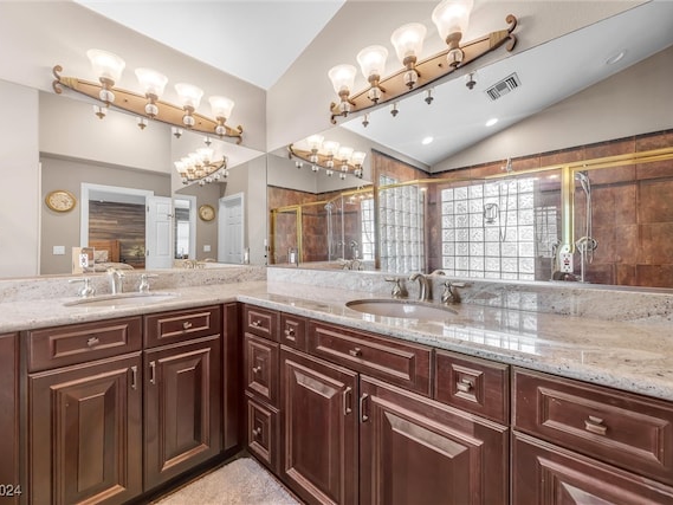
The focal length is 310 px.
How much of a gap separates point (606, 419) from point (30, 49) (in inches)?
117

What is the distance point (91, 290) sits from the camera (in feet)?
5.86

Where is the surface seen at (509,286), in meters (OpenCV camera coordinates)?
(0.79, 0.16, 1.42)

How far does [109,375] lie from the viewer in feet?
4.53

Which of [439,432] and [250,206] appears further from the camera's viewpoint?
[250,206]

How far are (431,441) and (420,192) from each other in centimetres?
125

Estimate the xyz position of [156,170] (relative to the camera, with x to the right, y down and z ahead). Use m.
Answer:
(-1.30, -0.59, 2.20)

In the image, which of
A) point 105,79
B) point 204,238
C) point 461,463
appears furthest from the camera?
point 204,238

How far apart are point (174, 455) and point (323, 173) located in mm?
1982

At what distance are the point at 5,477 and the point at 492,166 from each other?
7.91 feet

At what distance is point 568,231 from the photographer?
4.28 feet

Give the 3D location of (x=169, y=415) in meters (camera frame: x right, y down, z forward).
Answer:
(-0.85, 0.83, 1.55)

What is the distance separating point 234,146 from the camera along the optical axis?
264 cm

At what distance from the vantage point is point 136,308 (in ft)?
4.79

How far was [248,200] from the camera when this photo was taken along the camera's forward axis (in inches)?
106

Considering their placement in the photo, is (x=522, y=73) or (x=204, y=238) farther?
(x=204, y=238)

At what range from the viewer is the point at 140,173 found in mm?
2128

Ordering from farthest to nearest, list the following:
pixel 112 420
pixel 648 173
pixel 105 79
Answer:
pixel 105 79, pixel 112 420, pixel 648 173

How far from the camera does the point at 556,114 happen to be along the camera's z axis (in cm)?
133

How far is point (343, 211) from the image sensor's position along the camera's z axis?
2247 millimetres

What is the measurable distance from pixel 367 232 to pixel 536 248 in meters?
0.99

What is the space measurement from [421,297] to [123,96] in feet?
7.48
